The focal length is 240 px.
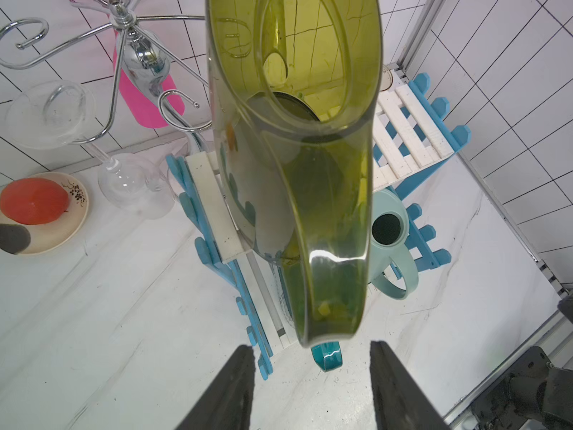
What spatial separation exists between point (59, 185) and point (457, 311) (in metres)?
0.81

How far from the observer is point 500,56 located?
1.583 feet

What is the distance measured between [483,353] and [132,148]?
2.747 ft

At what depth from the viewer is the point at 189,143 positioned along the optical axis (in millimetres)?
544

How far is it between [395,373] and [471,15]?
0.72 meters

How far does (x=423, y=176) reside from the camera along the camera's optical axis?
26.8 centimetres

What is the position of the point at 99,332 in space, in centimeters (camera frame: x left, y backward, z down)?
(31.4, -42.1, 18.5)

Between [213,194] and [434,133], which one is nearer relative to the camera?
[213,194]

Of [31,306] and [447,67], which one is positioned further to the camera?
[447,67]

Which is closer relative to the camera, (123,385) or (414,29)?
(123,385)

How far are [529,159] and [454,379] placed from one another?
470mm

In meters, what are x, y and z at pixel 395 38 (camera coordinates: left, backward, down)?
(-0.293, -0.628, -0.443)

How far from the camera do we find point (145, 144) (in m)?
0.55

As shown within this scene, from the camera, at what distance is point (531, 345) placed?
47.2cm

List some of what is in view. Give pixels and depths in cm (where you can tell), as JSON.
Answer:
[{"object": "red fruit", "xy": [37, 212], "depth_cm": 42.6}, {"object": "chrome glass holder", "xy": [134, 55]}]

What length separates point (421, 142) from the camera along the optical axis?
255 mm

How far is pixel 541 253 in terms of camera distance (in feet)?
1.85

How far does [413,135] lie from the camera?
25.3cm
